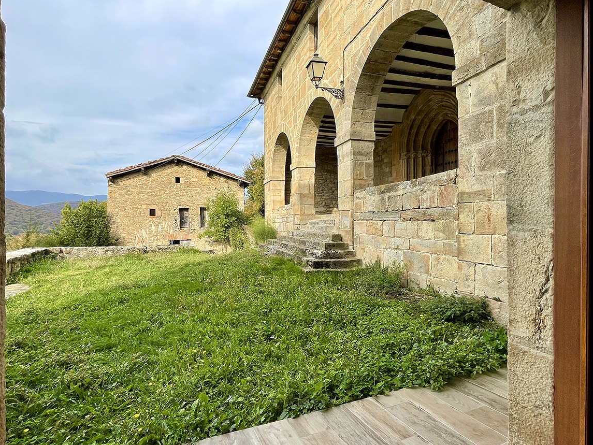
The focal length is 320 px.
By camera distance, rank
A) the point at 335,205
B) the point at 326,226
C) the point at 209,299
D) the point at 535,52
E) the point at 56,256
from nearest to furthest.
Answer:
the point at 535,52, the point at 209,299, the point at 326,226, the point at 56,256, the point at 335,205

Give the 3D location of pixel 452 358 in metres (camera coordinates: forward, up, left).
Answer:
(2.16, -0.91, -1.05)

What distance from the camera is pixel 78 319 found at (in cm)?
369

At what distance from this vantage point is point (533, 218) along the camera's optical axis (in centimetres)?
118

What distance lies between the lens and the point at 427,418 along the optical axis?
1.68 m

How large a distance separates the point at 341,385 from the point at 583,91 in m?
1.77

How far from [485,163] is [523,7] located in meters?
2.03

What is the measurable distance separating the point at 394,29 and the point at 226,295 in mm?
4394

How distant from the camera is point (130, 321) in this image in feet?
11.5

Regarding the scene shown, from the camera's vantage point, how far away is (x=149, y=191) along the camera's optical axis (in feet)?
54.9

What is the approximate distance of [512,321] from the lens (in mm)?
1254

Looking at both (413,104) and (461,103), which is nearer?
(461,103)

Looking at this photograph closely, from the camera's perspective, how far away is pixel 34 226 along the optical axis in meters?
14.7

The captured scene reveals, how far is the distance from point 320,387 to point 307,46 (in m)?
7.77

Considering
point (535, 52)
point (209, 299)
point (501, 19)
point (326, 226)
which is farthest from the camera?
point (326, 226)

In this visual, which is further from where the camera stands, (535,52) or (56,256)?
(56,256)

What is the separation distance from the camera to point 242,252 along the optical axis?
906 centimetres

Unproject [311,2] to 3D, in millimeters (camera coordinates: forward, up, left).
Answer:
(7151, 4920, -324)

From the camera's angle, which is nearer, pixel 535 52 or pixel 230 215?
pixel 535 52

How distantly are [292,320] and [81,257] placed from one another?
34.3 feet

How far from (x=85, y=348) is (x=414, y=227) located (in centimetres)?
379

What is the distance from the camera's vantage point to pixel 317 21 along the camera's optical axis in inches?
291

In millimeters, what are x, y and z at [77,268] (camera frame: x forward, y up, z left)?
(8370, -1202, 5770)
